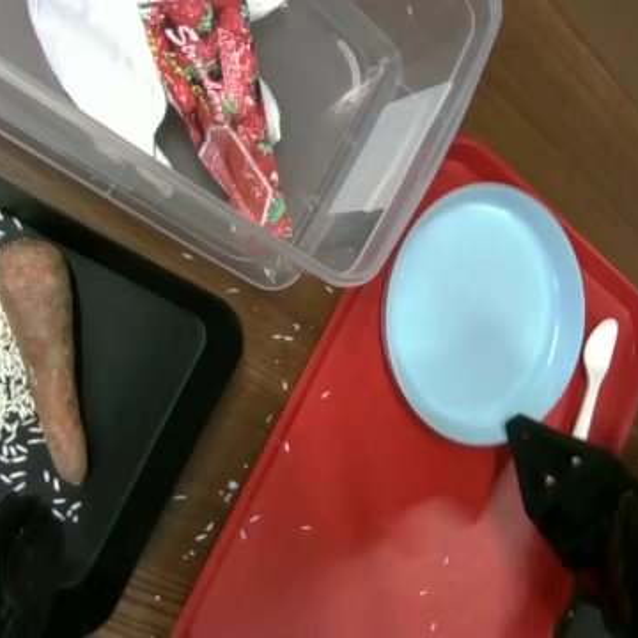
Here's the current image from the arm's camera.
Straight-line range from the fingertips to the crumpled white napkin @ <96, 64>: 0.281 meters.
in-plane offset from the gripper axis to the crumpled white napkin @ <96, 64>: 0.121 meters to the left, 0.061 meters up.
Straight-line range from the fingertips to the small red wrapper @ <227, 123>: 0.266 meters.
